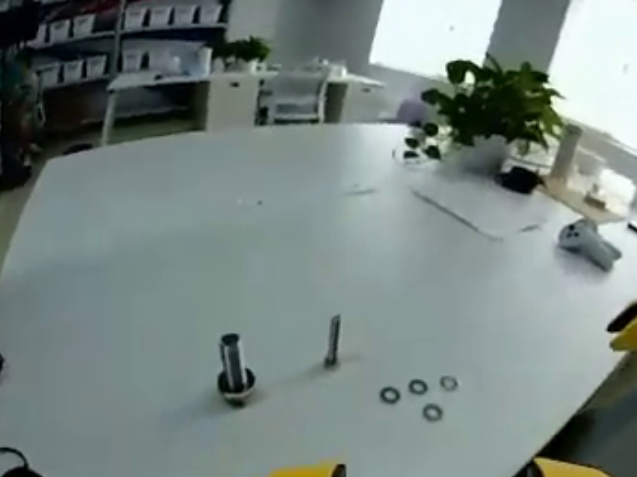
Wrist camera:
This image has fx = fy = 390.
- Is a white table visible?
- yes
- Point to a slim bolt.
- [332, 339]
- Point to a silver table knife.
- This photo doesn't show any silver table knife.
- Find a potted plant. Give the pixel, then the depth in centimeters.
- [496, 122], 101 cm
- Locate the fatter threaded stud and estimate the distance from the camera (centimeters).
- [232, 367], 31 cm
